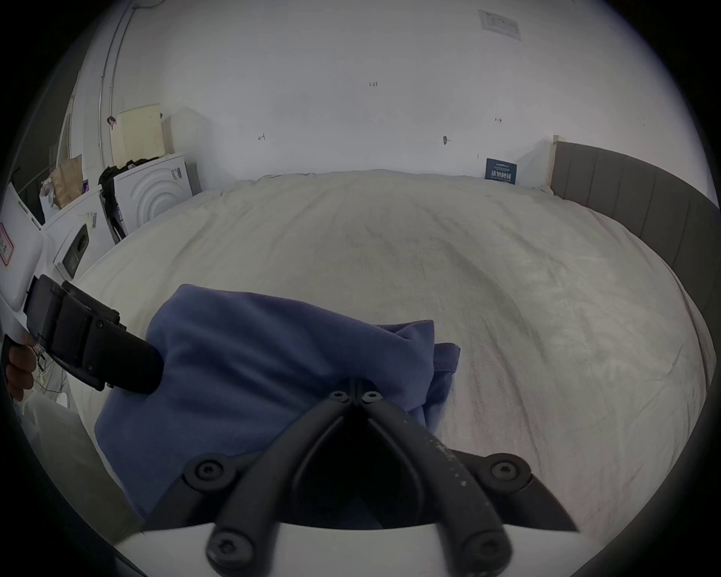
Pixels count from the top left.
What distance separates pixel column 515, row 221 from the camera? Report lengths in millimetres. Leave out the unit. 318
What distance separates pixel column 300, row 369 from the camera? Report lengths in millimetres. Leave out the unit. 108
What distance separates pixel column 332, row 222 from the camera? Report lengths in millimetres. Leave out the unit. 322
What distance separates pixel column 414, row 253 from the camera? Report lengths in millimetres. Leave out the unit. 239
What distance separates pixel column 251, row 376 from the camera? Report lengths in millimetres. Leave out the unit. 104
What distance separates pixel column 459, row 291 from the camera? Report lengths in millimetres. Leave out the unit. 185
